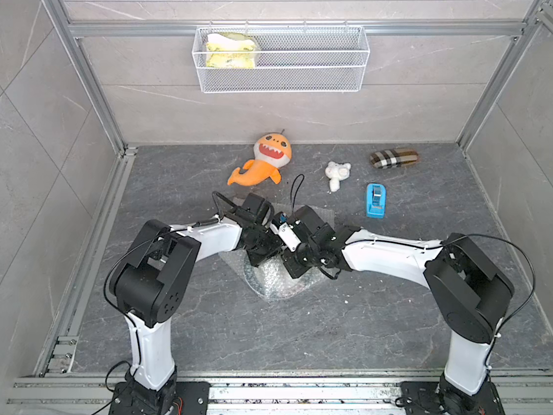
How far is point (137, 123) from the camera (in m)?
1.201
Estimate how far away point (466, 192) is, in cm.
110.4
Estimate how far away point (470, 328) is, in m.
0.491
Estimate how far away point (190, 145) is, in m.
1.236
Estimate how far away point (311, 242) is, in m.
0.723
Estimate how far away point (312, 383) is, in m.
0.782
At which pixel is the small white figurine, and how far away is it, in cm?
(335, 172), 110.9 cm
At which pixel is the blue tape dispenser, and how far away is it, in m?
(376, 191), 1.042 m
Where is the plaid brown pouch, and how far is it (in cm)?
(390, 158), 114.3 cm
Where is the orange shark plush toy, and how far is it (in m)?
(272, 150), 1.095 m
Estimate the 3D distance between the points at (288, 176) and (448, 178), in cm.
51.2
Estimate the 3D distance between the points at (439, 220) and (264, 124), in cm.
61.7
